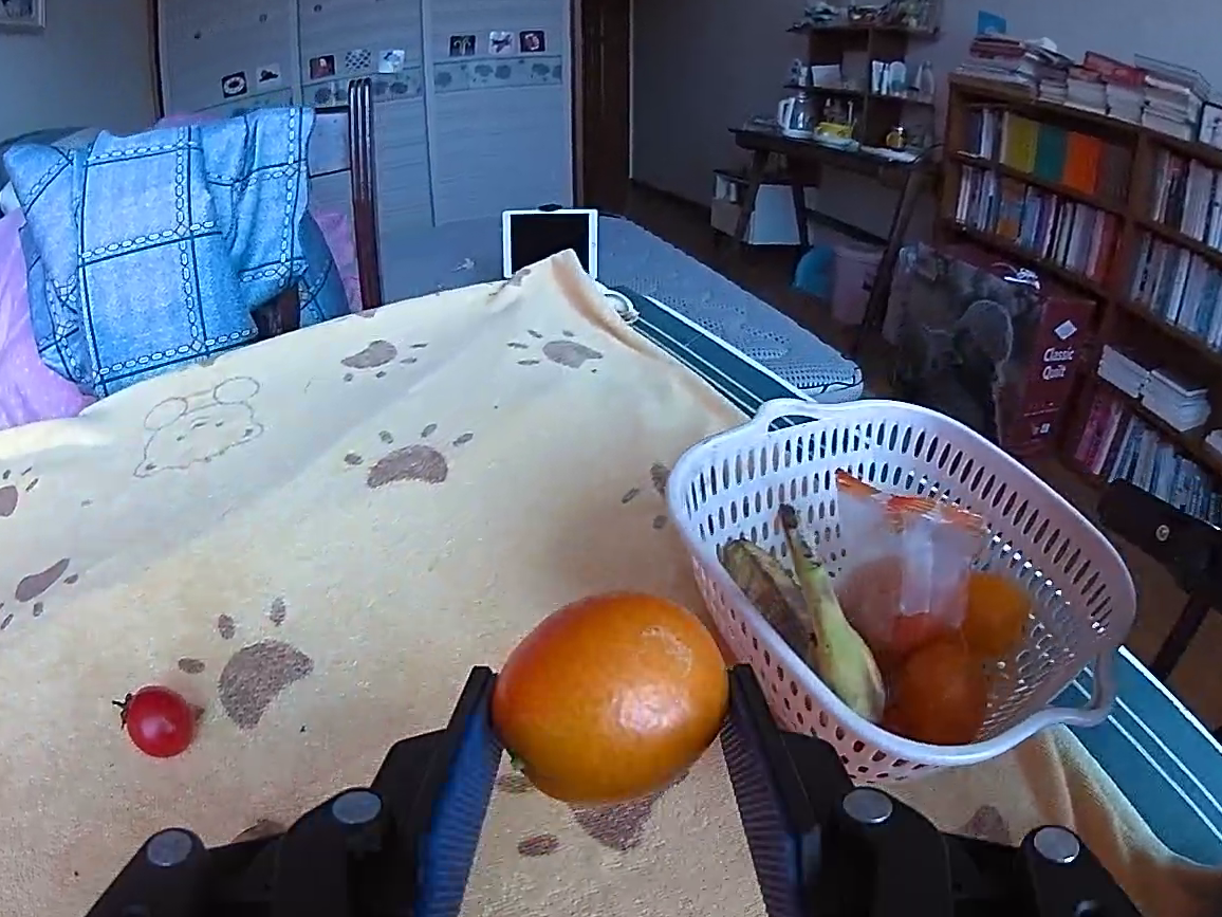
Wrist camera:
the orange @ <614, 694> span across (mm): 38
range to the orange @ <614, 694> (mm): 98
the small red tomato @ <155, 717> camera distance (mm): 201
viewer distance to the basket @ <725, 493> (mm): 271
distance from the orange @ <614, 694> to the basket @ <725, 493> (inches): 7.2
